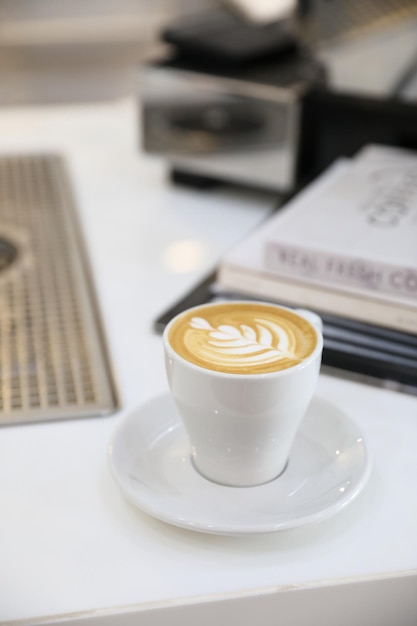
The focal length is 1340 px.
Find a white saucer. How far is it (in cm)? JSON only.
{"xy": [237, 508], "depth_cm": 75.9}
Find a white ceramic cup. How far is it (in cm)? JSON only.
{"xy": [241, 412], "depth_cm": 74.6}
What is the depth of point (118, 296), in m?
1.027
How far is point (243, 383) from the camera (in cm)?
73.5
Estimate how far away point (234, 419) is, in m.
0.751
